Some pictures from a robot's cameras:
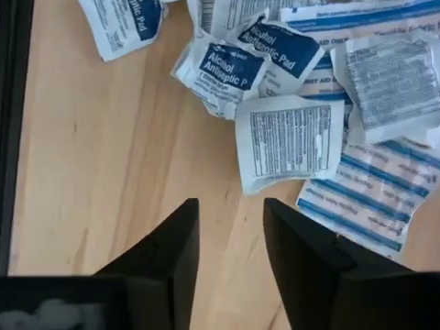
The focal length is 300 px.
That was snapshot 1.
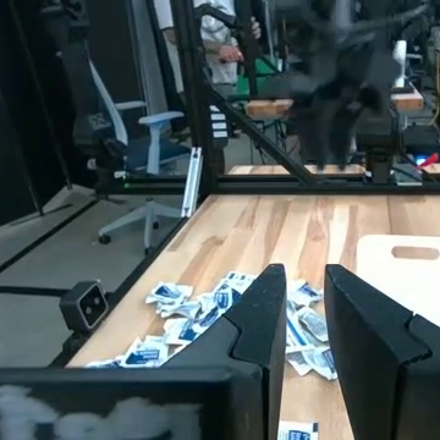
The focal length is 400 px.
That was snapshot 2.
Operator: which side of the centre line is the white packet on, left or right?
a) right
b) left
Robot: a
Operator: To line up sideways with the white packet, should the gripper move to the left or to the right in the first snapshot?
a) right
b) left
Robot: a
